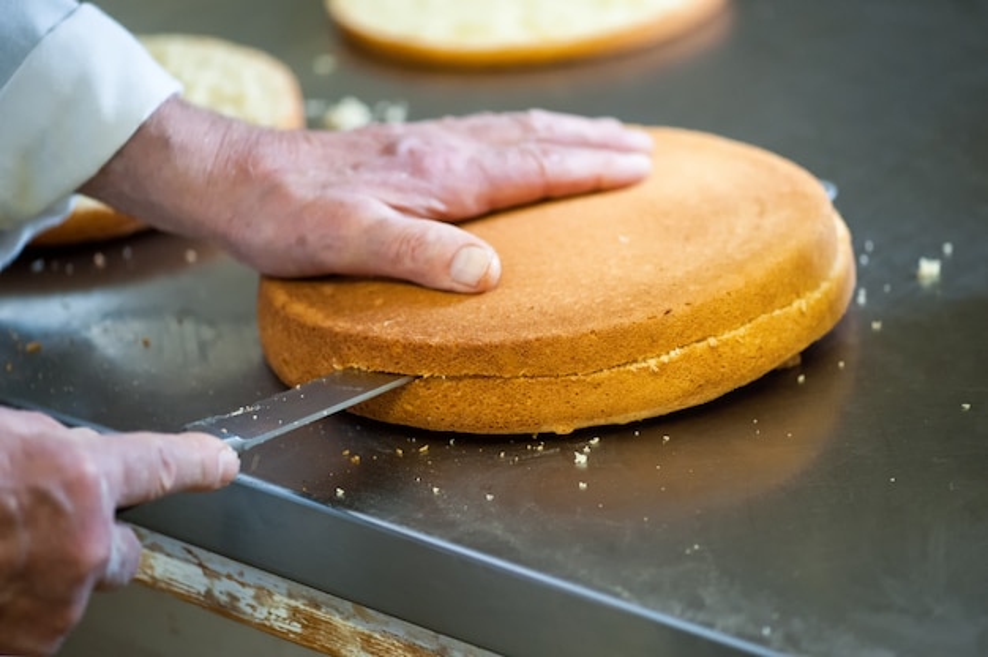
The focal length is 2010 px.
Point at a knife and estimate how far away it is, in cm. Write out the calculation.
Position in the image: (297, 406)
Endpoints: (185, 430), (411, 376)
Span in pixels = sqrt((411 - 185)**2 + (430 - 376)**2) = 232 px
Real span ~ 8.6 cm
Depth = focal length * real span / span in pixels = 2010 * 8.6 / 232 = 74.5 cm
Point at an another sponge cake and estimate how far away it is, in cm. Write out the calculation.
Position in the image: (205, 89)
Endpoints: (32, 244), (265, 54)
Span in pixels = sqrt((265 - 32)**2 + (244 - 54)**2) = 301 px
Real span ~ 16.1 cm
Depth = focal length * real span / span in pixels = 2010 * 16.1 / 301 = 107.5 cm
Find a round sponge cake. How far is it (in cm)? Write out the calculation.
Position in the image: (594, 299)
Endpoints: (281, 375), (849, 237)
Span in pixels = sqrt((849 - 281)**2 + (375 - 237)**2) = 585 px
Real span ~ 22.6 cm
Depth = focal length * real span / span in pixels = 2010 * 22.6 / 585 = 77.7 cm
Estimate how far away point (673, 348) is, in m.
0.761
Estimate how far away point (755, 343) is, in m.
0.773
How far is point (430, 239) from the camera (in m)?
0.789
